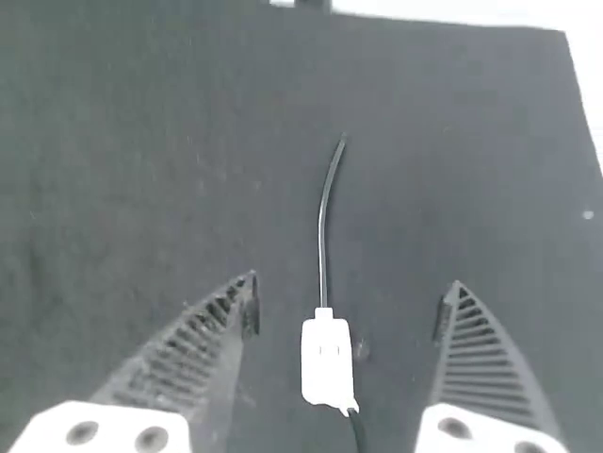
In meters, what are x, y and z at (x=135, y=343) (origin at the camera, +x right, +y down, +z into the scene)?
(-0.099, 0.076, 0.264)

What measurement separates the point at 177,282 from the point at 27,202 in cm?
10.5

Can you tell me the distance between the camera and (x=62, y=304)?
10.23 inches

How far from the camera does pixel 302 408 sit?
0.28m

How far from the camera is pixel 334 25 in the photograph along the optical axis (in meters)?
0.37

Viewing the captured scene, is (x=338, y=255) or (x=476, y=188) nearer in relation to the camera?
(x=338, y=255)

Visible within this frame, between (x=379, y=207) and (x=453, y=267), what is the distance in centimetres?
7.7

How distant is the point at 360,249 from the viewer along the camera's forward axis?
0.32 m

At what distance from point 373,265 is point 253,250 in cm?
9.2

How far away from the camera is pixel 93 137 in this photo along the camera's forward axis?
0.29 m

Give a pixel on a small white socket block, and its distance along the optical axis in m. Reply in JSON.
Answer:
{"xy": [325, 362], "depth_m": 0.272}

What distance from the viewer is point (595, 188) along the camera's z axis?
15.45 inches

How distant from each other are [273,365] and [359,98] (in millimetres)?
219

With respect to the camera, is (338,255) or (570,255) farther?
(570,255)

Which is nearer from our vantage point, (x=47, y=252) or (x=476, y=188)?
(x=47, y=252)

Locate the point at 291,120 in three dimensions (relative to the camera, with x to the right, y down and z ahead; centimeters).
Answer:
(-0.3, -7.7, 33.0)

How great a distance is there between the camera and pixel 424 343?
31.6cm

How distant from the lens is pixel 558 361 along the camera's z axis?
0.34 m
